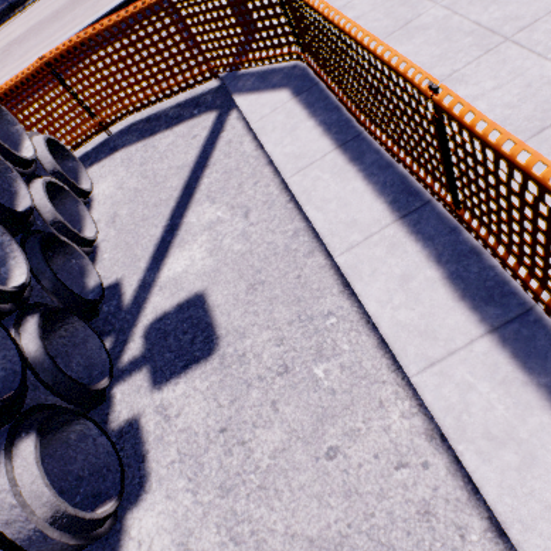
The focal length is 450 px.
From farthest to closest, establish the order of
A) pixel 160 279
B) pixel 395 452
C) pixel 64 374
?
1. pixel 160 279
2. pixel 64 374
3. pixel 395 452

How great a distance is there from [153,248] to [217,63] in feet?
10.7

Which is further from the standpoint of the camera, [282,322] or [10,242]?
[10,242]

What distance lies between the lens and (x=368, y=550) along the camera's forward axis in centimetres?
250

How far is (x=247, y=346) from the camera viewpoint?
3800 mm

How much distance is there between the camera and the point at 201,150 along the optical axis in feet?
19.6

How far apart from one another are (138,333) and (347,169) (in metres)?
2.56

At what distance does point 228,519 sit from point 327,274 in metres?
2.02

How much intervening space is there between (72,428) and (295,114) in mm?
3850

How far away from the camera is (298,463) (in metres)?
3.00

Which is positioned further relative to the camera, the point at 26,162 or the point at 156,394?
the point at 26,162

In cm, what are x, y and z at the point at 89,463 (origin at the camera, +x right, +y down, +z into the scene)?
(-148, 153, 369)

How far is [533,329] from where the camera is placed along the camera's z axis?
2652 millimetres

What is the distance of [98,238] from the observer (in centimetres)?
585

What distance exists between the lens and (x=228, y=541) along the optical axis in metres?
2.92

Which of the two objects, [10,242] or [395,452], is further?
[10,242]

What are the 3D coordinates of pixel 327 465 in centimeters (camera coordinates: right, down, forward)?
(36, 126, 290)

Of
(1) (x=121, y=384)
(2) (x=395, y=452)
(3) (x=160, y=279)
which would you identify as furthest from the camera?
(3) (x=160, y=279)

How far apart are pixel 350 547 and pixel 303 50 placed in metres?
5.23

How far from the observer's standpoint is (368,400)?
9.95 ft

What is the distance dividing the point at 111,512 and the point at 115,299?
232 cm

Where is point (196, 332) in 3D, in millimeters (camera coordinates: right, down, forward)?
(-700, 529, 4166)

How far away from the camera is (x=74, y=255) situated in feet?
17.0
